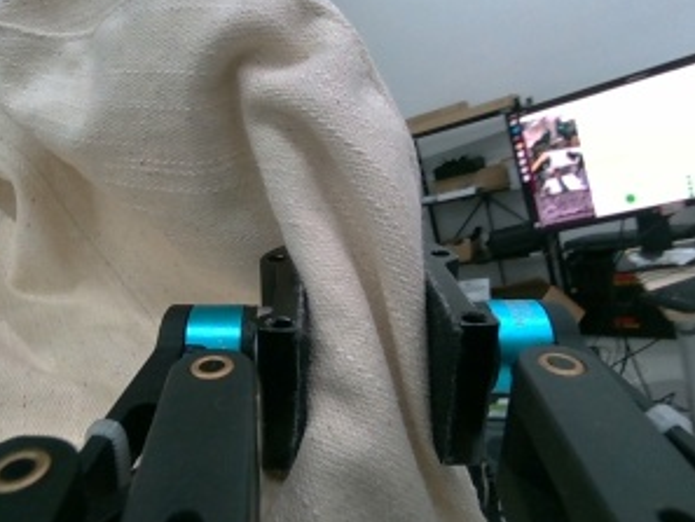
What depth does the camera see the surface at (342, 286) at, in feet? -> about 0.3 ft
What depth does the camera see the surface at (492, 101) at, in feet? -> about 9.0 ft
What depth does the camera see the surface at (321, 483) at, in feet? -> about 0.3 ft
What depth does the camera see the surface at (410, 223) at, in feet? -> about 0.3 ft
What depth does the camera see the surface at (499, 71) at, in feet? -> about 9.4 ft
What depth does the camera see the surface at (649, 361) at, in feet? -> about 7.6 ft
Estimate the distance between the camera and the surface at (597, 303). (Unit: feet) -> about 8.5 ft
